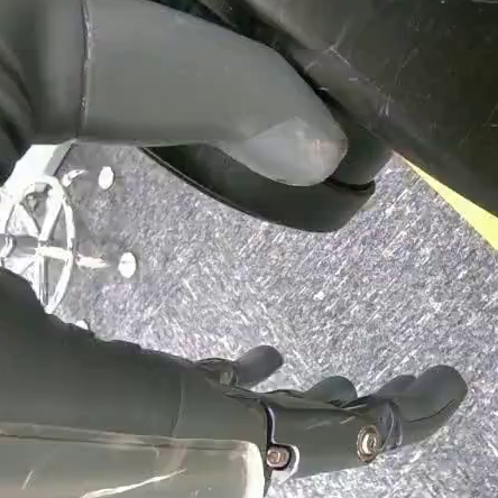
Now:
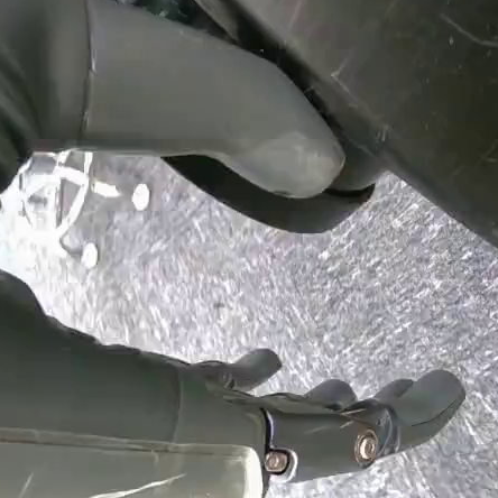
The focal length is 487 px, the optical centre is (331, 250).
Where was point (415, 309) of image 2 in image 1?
[419, 335]
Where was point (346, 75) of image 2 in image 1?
[344, 47]
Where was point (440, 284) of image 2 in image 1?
[440, 306]
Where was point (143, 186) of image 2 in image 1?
[123, 255]
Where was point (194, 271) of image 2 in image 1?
[182, 334]
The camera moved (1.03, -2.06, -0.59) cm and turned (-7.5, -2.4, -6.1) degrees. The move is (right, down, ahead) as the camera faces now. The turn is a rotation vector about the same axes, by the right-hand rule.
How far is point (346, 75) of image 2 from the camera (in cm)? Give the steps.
In image 1: (344, 47)
Lens distortion: small
Without the rotation = (344, 47) rotated by (7.5, 2.4, 6.1) degrees = (393, -29)
Disparity in y = -29 − 75 = -104 px
Pixels from centre = -29 − 250 = -279 px
Depth = (focal length × move down − pixels from centre × move ahead) / disparity = (487 × (-2.06) − (-279) × (-0.59)) / (-104) = (-1003.22 − 164.61) / (-104) = -1167.83 / (-104) = 11.2 cm
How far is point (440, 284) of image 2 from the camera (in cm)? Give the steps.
In image 1: (440, 306)
Lens distortion: small
Without the rotation = (440, 306) rotated by (7.5, 2.4, 6.1) degrees = (457, 255)
Disparity in y = 255 − 284 = -29 px
Pixels from centre = 255 − 250 = 5 px
Depth = (focal length × move down − pixels from centre × move ahead) / disparity = (487 × (-2.06) − 5 × (-0.59)) / (-29) = (-1003.22 − (-2.95)) / (-29) = -1000.27 / (-29) = 34.5 cm
